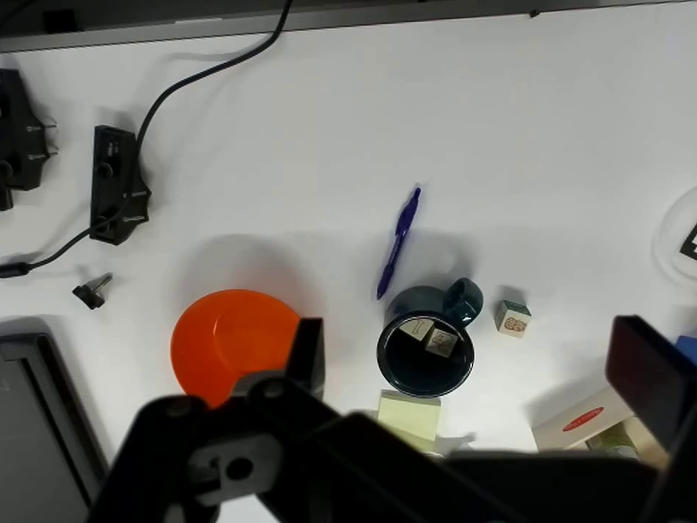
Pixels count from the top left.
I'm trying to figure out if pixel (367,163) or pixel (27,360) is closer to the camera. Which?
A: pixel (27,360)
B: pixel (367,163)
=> B
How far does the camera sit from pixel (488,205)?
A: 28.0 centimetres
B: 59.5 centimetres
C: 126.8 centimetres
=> B
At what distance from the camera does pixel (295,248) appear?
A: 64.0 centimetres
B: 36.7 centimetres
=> A
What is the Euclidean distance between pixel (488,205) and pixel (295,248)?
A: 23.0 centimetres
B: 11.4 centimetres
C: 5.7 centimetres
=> A
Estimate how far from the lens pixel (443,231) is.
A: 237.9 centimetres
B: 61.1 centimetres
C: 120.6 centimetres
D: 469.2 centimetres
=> B
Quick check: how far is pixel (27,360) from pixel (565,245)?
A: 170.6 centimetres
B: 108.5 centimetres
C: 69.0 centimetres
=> C
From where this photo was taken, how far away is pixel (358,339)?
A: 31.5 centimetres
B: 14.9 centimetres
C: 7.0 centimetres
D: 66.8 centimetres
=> D
